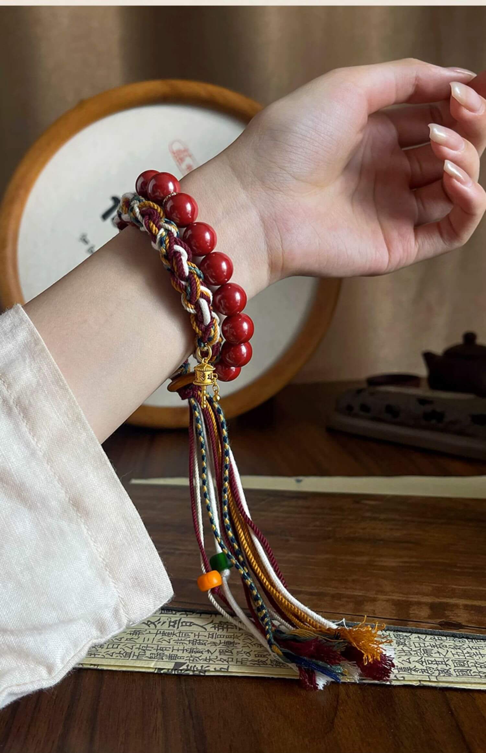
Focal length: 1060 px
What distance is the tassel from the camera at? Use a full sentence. The camera depth at the tassel is 0.386 meters.
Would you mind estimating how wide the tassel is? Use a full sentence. The span of the tassel from edge to edge is 0.028 meters.
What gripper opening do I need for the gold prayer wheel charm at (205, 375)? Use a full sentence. From the image, the width of the gold prayer wheel charm at (205, 375) is estimated at 0.008 meters.
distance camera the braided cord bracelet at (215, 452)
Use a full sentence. The braided cord bracelet at (215, 452) has a depth from the camera of 0.394 meters.
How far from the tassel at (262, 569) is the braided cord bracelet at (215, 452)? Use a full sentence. The distance from the braided cord bracelet at (215, 452) to the tassel at (262, 569) is 0.046 meters.
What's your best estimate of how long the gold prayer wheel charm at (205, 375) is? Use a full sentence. The estimated length of the gold prayer wheel charm at (205, 375) is 0.023 meters.
